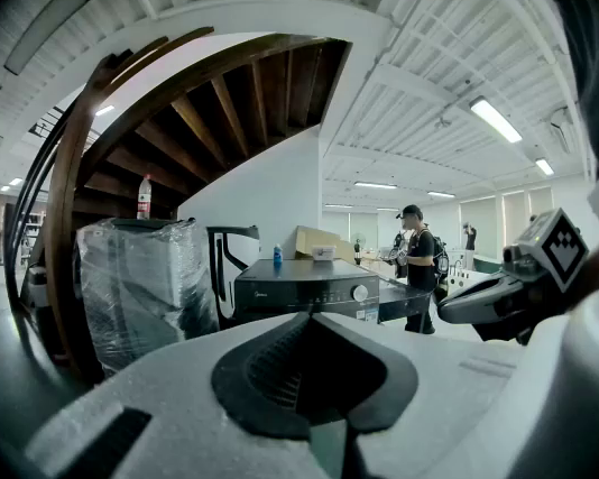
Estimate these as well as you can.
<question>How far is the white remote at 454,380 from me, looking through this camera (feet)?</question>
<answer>No white remote in view.</answer>
